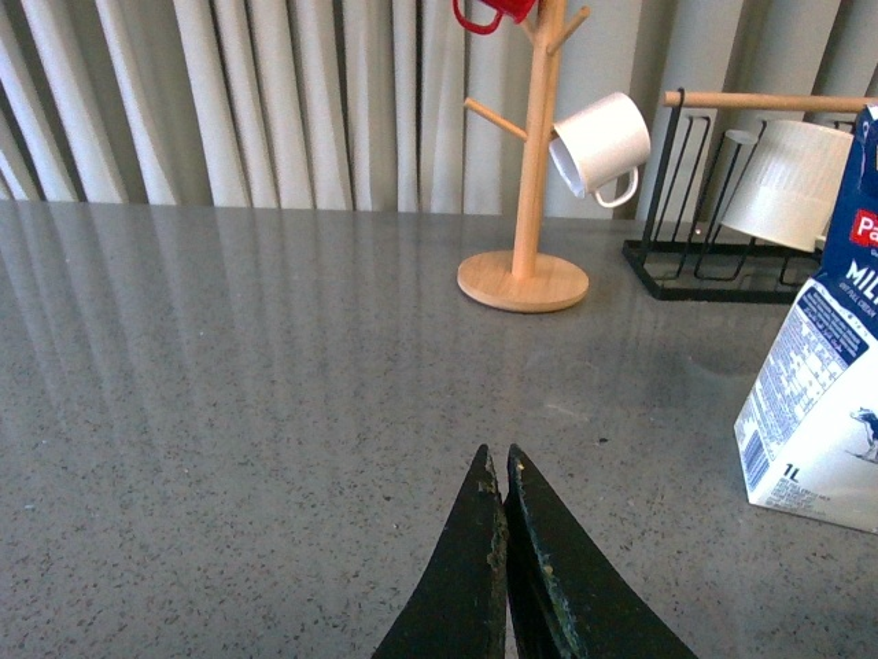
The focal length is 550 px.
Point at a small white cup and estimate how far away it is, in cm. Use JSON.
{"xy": [598, 144], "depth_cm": 45.0}
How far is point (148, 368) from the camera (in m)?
0.393
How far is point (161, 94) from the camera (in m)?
0.691
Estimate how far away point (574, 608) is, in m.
0.062
